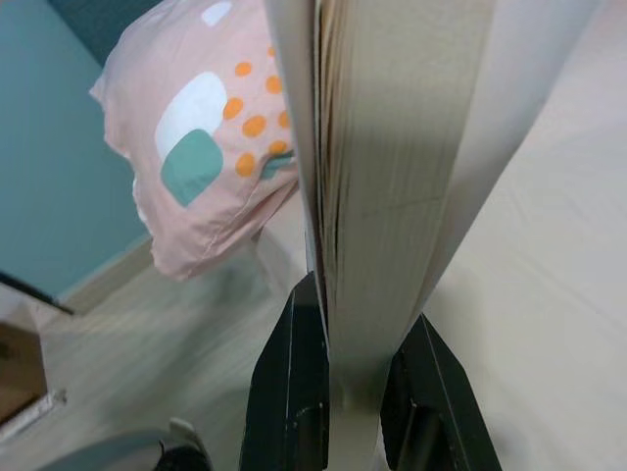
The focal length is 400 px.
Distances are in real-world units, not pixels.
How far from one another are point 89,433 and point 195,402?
0.222 meters

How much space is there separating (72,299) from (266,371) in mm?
994

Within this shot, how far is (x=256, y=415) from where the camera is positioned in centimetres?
6.2

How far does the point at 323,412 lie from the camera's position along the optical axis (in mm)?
64

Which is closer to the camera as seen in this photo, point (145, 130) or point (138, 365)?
point (145, 130)

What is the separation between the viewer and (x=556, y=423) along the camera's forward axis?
0.500 ft

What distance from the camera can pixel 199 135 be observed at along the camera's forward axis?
0.940 ft

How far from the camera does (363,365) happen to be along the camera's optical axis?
72 mm

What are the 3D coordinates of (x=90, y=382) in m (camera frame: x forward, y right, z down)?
(0.815, -0.455, 0.302)

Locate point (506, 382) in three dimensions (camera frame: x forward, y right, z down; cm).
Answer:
(16.7, 8.0, 6.2)

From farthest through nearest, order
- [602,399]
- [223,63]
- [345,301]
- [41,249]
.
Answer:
[41,249] → [223,63] → [602,399] → [345,301]

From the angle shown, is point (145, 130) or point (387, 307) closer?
point (387, 307)

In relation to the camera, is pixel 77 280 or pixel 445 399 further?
pixel 77 280

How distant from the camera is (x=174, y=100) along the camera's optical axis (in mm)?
293

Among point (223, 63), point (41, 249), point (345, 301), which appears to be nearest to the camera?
point (345, 301)

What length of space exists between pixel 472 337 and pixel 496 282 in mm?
32

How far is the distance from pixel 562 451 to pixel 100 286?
95.6 cm

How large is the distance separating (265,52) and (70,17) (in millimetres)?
392

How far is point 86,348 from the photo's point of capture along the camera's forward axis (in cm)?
85.9

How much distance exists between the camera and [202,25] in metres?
0.306

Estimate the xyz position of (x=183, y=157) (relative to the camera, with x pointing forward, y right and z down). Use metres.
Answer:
(0.290, -0.095, -0.055)

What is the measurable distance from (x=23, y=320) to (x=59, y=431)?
316 millimetres

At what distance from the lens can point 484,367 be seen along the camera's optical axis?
0.174 metres
